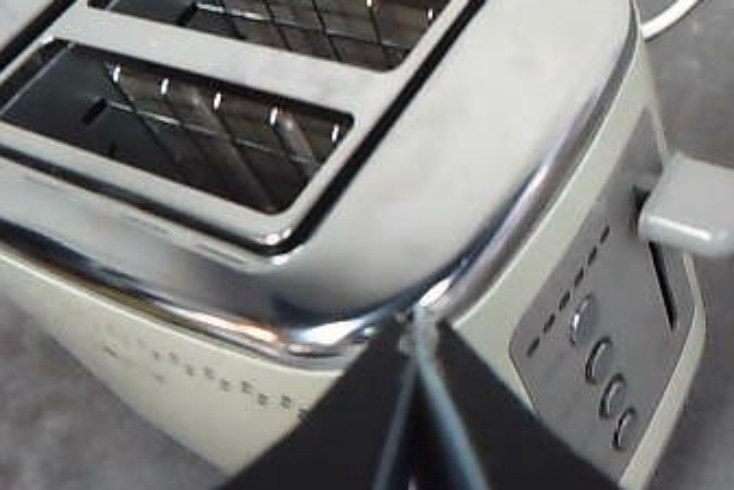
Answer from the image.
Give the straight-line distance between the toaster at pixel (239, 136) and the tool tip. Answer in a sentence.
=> The Euclidean distance from the gripper fingertips to the toaster at pixel (239, 136) is 0.20 metres.
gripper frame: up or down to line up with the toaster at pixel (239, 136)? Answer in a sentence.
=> In the gripper's frame, pointing straight at the toaster at pixel (239, 136) requires the gripper to move down.
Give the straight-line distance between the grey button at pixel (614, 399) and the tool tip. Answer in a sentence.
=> The Euclidean distance from the gripper fingertips to the grey button at pixel (614, 399) is 0.18 metres.
